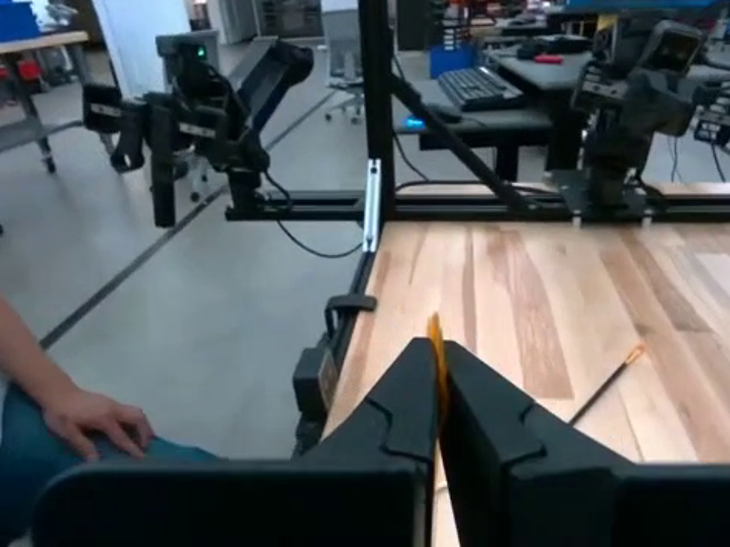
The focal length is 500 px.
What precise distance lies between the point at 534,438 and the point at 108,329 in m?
2.347

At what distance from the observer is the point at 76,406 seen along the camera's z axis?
79.6 cm

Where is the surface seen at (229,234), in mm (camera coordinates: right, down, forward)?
(-765, -223, 2887)

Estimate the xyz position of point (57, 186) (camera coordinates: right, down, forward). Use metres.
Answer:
(-2.288, -0.648, 3.826)

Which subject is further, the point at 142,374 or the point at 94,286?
the point at 94,286

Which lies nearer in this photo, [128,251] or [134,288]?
[134,288]

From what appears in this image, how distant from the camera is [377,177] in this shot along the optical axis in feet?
2.573

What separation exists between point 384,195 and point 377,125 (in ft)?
0.386

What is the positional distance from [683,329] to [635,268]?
0.459ft

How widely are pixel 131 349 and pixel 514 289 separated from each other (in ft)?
5.834

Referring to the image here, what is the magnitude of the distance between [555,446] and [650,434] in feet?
1.451

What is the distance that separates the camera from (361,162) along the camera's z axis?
364.6 cm

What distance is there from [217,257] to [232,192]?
1856 millimetres

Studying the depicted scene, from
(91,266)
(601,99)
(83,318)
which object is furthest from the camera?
(91,266)

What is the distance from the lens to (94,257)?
2.744m

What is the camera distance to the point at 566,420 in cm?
44.4

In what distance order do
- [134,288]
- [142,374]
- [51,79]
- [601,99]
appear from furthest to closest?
[51,79]
[134,288]
[142,374]
[601,99]

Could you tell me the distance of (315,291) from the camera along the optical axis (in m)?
2.285

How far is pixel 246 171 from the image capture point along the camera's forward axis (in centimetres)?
86.0

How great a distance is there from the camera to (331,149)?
13.046 feet

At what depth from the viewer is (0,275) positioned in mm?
2622

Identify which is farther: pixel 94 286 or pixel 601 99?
pixel 94 286

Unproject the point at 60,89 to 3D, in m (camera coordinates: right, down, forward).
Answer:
(-3.067, -1.856, 5.178)
